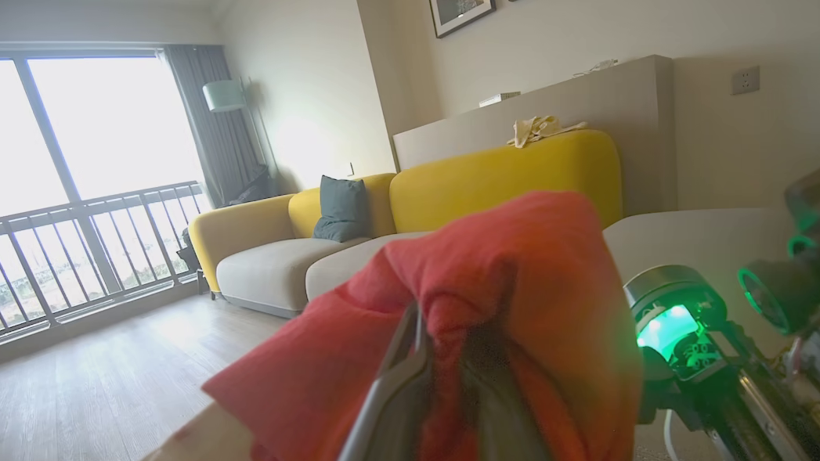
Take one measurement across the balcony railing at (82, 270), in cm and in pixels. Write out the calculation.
Physical size ≈ 72.8 cm
Edge pixels: (68, 204), (90, 308)
Size in pixels = √((90 − 68)² + (308 − 204)²) = 106 px
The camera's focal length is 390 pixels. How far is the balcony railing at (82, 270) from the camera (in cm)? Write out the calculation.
Distance = focal length × physical size ÷ size in pixels = 390 × 72.8 ÷ 106 = 267.8 cm
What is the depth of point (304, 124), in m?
2.732
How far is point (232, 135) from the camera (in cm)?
311.8
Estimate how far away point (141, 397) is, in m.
1.435
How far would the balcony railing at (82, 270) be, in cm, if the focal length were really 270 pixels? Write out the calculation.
Distance = focal length × physical size ÷ size in pixels = 270 × 72.8 ÷ 106 = 185.4 cm
